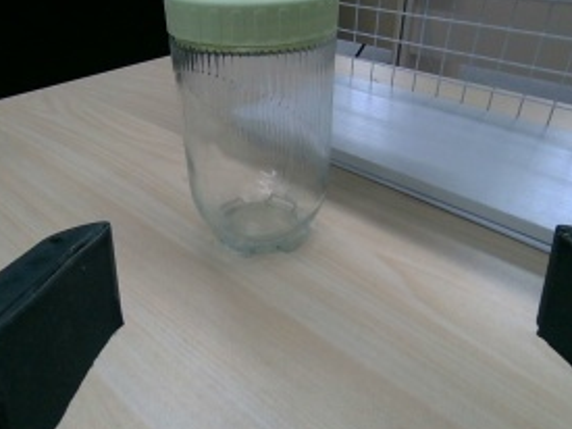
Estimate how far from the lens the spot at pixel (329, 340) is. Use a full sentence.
The distance from the camera to the spot at pixel (329, 340) is 0.215 m.
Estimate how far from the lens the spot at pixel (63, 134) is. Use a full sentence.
The distance from the camera to the spot at pixel (63, 134) is 0.402 m.
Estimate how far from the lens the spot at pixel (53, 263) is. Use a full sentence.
The distance from the camera to the spot at pixel (53, 263) is 0.072 m.
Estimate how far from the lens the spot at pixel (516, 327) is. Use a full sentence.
The distance from the camera to the spot at pixel (516, 327) is 0.220 m.
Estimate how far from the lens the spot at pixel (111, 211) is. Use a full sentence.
The distance from the camera to the spot at pixel (111, 211) is 0.303 m.
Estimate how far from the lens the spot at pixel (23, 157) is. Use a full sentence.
The distance from the camera to the spot at pixel (23, 157) is 0.368 m.
